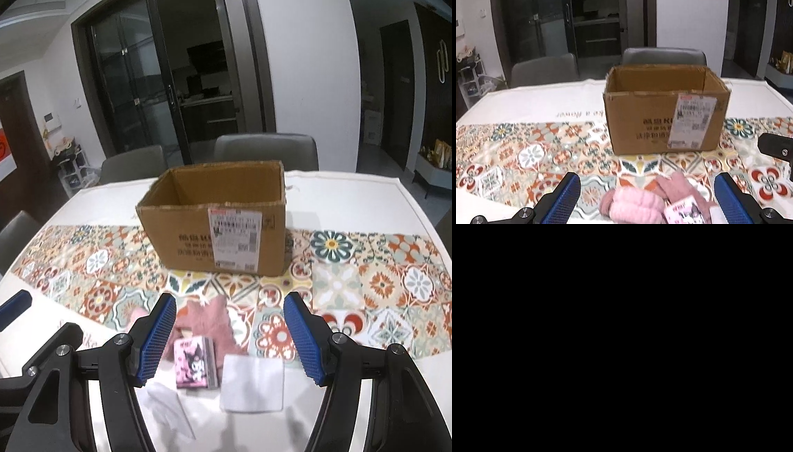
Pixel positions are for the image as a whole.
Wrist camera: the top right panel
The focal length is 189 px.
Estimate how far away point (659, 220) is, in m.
0.244
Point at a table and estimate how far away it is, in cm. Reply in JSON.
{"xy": [527, 105], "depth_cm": 60.4}
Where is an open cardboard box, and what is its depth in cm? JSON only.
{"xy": [665, 117], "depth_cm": 34.5}
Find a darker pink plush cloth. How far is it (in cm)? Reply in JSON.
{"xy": [680, 187], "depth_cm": 31.7}
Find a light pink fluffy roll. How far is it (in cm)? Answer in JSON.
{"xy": [634, 206], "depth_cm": 24.2}
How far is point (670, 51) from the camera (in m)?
0.751
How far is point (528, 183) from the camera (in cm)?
33.2
